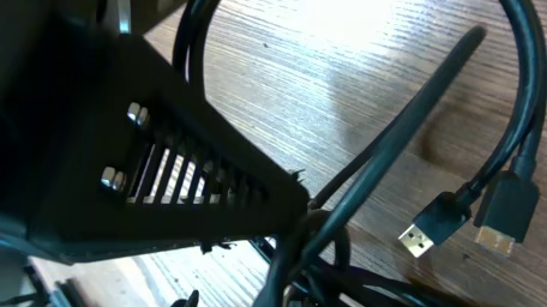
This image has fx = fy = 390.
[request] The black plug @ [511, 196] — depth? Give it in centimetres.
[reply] 12.9
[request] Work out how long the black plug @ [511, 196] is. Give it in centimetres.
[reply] 2.6
